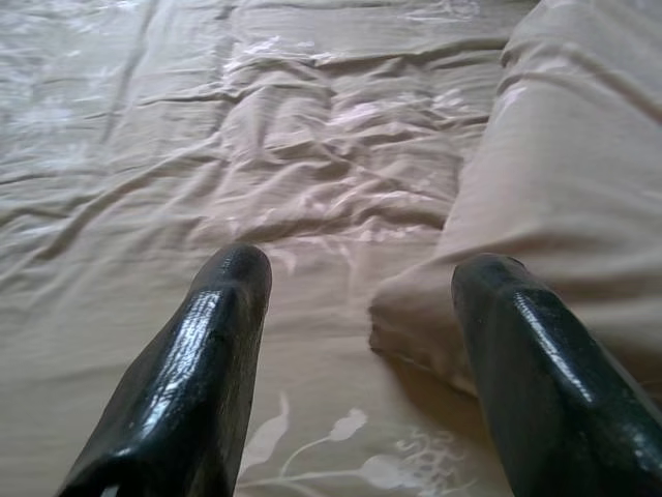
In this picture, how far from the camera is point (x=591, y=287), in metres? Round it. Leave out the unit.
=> 0.25
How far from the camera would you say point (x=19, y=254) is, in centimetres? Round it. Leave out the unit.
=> 41
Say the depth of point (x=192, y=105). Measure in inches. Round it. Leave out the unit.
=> 22
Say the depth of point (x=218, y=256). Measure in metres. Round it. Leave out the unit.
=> 0.09
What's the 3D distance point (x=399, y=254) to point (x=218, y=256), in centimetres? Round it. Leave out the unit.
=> 32
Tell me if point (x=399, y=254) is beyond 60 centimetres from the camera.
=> No
